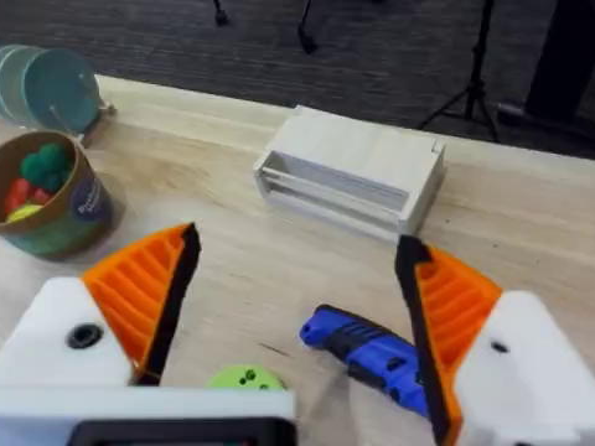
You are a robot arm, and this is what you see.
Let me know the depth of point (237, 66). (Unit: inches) Estimated at 84.7 in.
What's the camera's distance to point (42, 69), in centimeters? Point (42, 69) sits about 59.9 cm away.
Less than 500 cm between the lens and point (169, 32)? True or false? True
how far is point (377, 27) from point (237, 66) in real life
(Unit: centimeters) Around 68.3 cm.
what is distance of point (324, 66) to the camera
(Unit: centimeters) I'd estimate 204.0 cm.
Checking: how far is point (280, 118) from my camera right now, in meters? Roughly 0.622 m.
